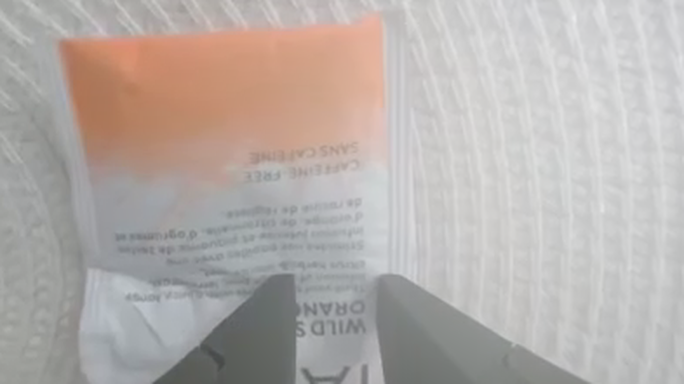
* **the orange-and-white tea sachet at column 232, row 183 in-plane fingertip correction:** 2.2 cm to the left; 2.0 cm up.
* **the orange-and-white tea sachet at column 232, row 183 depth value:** 11.1 cm.
